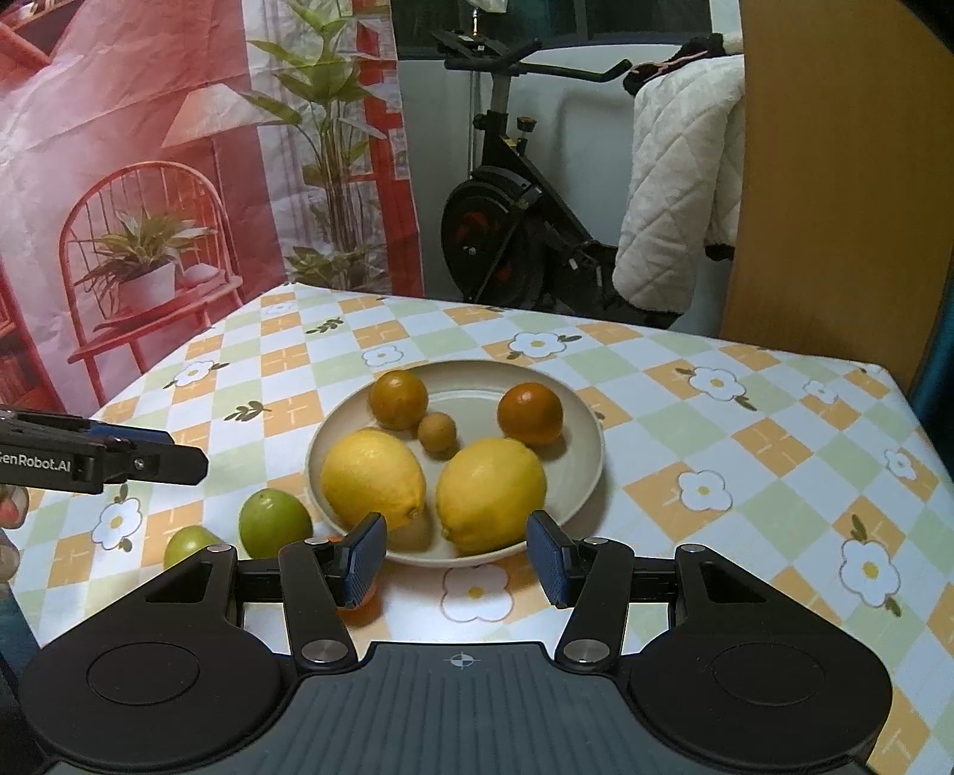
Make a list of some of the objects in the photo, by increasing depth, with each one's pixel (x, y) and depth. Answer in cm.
1. green fruit: [188, 540]; 21.2 cm
2. yellow lemon: [486, 494]; 21.8 cm
3. green fruit: [270, 519]; 22.8 cm
4. yellow lemon: [367, 471]; 23.7 cm
5. orange fruit: [530, 414]; 28.9 cm
6. brown round fruit: [437, 431]; 30.1 cm
7. orange fruit: [398, 400]; 31.7 cm
8. beige round plate: [470, 391]; 36.1 cm
9. white quilted jacket: [684, 197]; 60.5 cm
10. black exercise bike: [510, 239]; 121.9 cm

